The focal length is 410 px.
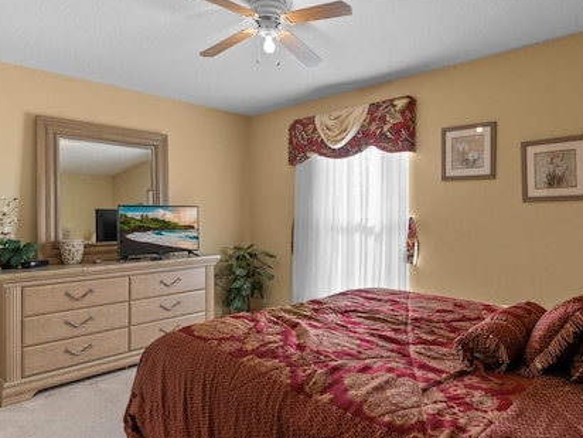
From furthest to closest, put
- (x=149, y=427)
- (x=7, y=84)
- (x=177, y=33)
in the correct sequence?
1. (x=7, y=84)
2. (x=177, y=33)
3. (x=149, y=427)

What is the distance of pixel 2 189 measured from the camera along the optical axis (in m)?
3.43

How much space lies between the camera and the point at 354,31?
265 cm

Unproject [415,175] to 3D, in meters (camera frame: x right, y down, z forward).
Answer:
(1.07, -0.37, 3.41)

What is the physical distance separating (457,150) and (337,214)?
134cm

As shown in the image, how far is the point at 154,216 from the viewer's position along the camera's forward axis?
3936 millimetres

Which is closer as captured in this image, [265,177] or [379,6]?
[379,6]

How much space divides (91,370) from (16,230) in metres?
1.27

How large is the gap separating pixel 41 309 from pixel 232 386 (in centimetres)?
237

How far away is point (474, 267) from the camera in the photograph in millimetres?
3006

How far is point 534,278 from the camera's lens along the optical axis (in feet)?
8.84

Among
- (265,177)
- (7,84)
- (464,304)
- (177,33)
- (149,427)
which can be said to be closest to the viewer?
(149,427)

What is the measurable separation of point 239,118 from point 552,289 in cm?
371

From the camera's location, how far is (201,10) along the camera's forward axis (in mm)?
2472

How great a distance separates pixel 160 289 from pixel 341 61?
8.12ft

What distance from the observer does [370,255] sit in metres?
3.74

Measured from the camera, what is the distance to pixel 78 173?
377cm

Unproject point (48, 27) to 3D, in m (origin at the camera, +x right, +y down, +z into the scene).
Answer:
(-1.51, -1.20, 2.75)

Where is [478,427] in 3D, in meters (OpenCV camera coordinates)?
(0.45, 0.50, 0.93)

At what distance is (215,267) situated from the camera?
4.67 metres

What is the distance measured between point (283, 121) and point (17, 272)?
279 centimetres

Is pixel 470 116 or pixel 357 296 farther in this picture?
pixel 470 116

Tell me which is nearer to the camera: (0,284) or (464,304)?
(464,304)
